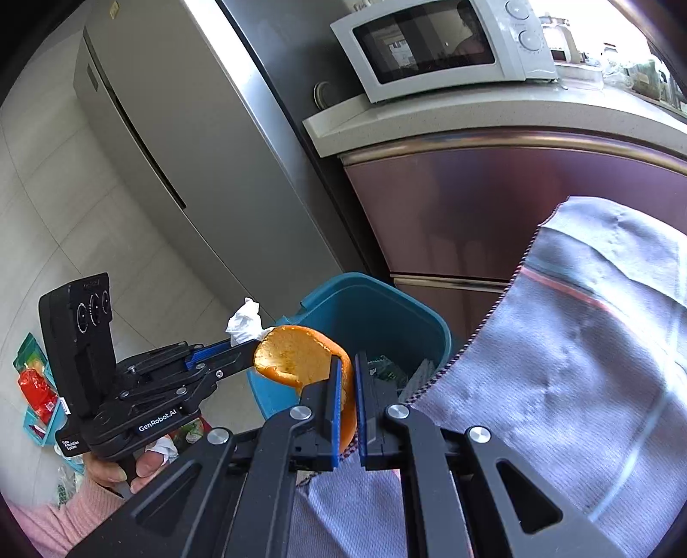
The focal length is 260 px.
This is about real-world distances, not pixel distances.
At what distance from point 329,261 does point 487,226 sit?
0.34m

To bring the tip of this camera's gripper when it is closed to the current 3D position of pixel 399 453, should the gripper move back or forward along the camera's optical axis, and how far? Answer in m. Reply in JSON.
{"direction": "back", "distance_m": 0.062}

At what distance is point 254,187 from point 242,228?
0.17 m

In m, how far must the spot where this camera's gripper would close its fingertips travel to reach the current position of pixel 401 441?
0.06

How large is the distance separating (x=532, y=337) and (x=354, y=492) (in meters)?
0.14

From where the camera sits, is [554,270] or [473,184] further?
[473,184]

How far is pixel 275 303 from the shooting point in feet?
3.09

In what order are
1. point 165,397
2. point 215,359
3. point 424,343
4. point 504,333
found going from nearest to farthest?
point 165,397, point 504,333, point 215,359, point 424,343

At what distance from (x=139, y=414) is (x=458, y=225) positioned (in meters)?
0.53

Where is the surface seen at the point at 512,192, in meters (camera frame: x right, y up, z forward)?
(0.275, 0.173, 0.344)

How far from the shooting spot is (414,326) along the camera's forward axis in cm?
27.9

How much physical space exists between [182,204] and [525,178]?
0.90 metres

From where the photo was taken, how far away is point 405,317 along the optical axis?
0.29 metres

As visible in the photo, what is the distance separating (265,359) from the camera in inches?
5.74

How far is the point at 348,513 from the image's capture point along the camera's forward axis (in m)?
0.11

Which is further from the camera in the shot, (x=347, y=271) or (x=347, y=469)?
(x=347, y=271)

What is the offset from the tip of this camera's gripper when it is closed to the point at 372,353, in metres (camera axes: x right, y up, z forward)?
(0.041, -0.047, 0.260)

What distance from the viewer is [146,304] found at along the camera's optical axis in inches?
39.36

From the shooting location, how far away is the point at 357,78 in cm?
52.9

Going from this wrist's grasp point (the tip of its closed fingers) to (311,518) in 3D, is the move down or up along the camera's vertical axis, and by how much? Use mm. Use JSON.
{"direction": "down", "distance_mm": 88}

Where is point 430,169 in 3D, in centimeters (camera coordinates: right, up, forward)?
(14.6, 21.8, 39.5)

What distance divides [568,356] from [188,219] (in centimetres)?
97.1

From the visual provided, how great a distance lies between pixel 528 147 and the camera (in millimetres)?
272

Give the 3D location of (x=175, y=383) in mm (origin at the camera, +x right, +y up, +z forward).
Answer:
(-103, -53, 131)

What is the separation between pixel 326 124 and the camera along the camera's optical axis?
1.479 ft

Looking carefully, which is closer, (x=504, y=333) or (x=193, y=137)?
(x=504, y=333)

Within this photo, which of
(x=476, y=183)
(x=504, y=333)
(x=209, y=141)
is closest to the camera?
(x=504, y=333)
